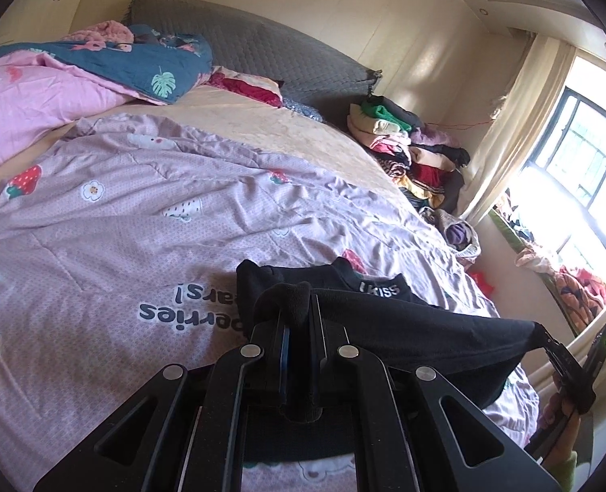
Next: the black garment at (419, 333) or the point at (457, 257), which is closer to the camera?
black garment at (419, 333)
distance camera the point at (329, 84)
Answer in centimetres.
162.1
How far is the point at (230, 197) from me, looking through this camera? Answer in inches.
14.9
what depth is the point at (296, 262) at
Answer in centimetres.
34.8
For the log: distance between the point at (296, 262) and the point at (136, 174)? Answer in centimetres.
28.4
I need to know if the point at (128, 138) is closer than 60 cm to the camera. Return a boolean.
True
